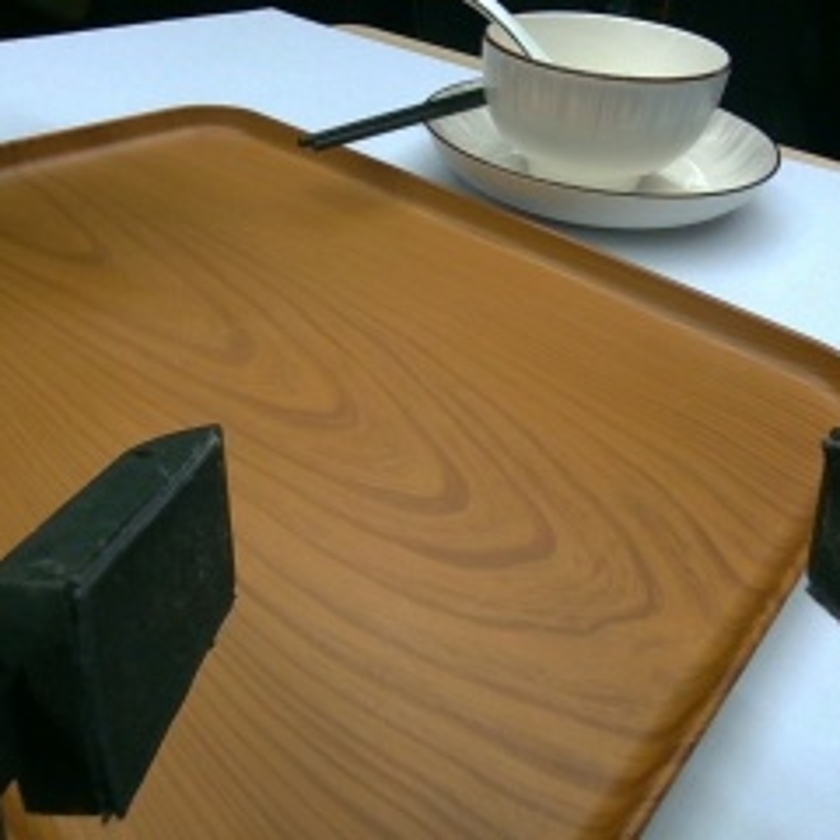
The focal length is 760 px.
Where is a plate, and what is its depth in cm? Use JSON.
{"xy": [722, 148], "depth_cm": 37.9}
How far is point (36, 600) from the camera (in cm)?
6.3
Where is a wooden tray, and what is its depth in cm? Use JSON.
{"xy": [526, 428], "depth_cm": 23.3}
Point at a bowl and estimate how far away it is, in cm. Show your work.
Pixel: (603, 110)
Opposite edges: (487, 93), (711, 109)
Span in pixels = √((711 − 487)² + (109 − 93)²) = 225 px
Actual span ≈ 9.9 cm
Depth = focal length × actual span ÷ span in pixels = 760 × 9.9 ÷ 225 = 33.4 cm
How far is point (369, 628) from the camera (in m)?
0.173
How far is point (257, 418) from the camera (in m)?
0.226
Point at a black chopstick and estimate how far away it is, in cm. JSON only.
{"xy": [467, 99], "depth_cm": 38.3}
